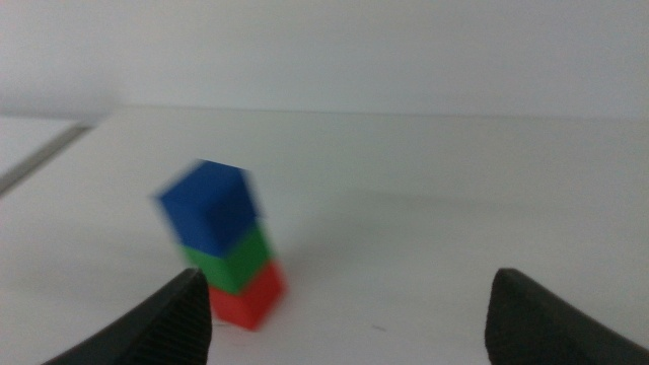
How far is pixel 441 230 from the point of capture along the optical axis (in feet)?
1.476

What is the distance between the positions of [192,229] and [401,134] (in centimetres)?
34.1

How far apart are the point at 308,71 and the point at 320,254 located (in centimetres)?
31.8

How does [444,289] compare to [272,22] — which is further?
[272,22]

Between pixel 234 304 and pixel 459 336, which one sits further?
pixel 234 304

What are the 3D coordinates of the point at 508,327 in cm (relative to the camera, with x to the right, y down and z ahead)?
(4.4, 3.3, 10.7)

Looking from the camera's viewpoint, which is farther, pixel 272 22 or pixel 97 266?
pixel 272 22

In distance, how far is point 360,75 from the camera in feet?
2.102

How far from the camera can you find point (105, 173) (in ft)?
2.162

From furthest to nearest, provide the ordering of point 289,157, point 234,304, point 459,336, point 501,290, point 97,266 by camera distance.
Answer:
point 289,157 → point 97,266 → point 234,304 → point 459,336 → point 501,290

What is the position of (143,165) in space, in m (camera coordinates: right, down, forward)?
(-0.250, -0.027, 0.658)

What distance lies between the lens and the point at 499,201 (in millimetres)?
469

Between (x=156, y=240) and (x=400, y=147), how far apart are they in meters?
0.312

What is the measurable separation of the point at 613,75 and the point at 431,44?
0.209 metres

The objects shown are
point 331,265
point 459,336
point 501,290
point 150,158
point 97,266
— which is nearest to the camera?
point 501,290

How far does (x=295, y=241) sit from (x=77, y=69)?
0.624 metres

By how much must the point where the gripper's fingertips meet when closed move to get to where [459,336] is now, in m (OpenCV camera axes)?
(0.103, 0.086, 0.239)

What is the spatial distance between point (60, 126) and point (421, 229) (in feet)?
2.249

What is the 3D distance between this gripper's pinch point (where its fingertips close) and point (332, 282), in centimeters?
30.9

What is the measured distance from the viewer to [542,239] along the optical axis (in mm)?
418

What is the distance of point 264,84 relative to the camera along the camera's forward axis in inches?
28.03

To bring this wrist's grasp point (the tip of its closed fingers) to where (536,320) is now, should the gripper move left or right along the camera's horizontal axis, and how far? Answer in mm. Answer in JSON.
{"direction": "right", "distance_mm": 38}

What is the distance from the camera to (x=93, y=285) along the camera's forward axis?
1.589 feet

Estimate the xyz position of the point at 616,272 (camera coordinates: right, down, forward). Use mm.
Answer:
(244, 72, 376)

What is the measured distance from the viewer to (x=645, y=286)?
36.0cm

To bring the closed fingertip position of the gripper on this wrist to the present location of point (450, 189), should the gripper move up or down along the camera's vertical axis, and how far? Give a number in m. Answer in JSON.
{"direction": "up", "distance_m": 0.027}

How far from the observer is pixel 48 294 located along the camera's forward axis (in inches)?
19.23
